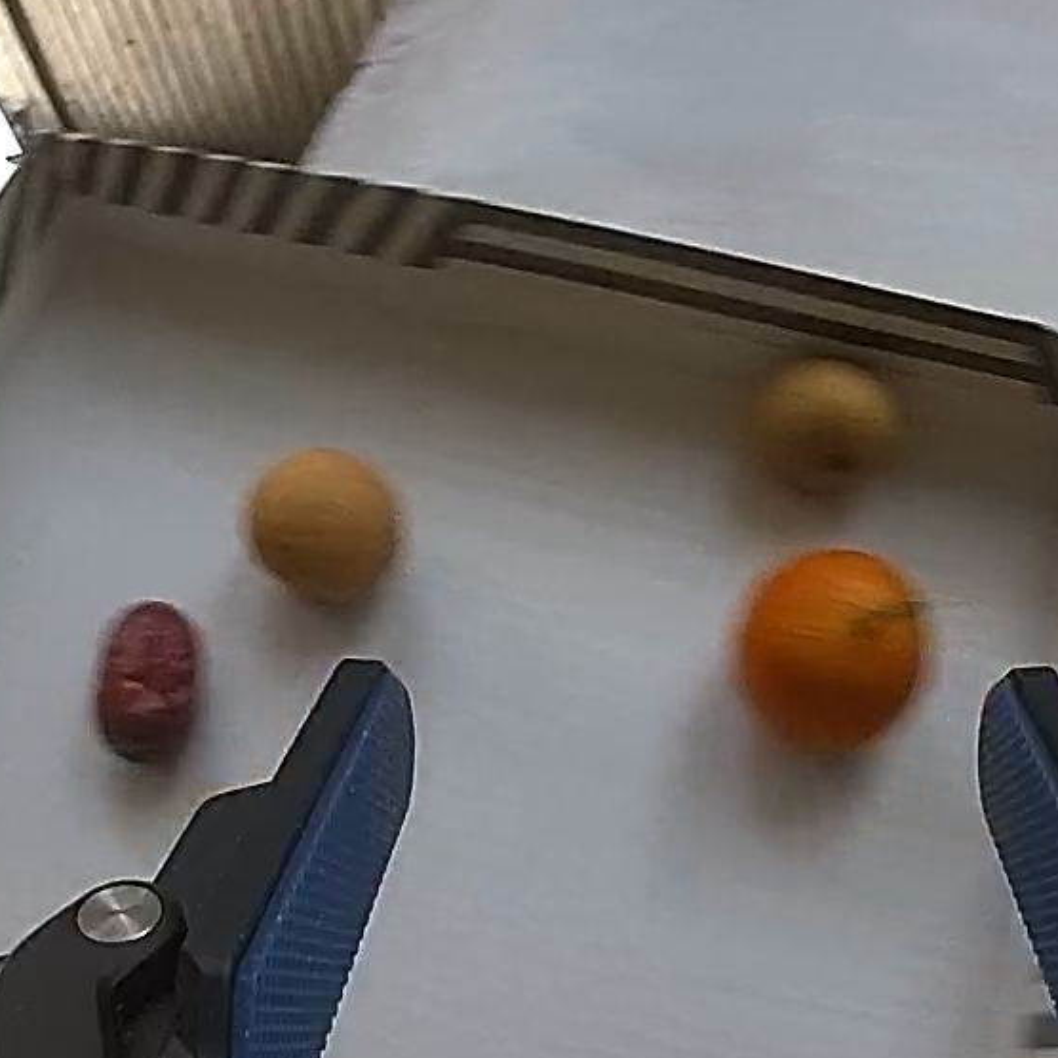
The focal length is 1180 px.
I'd like to know the width of the orange seen at (838,625). Use cm.
Answer: ~2.9 centimetres.
Hey, how wide's the round tan fruit seen at (320,520)? Use cm.
Answer: ~2.7 centimetres.
How much distance separates the camera from the orange seen at (838,625)? Use cm.
Answer: ~17.3 centimetres.
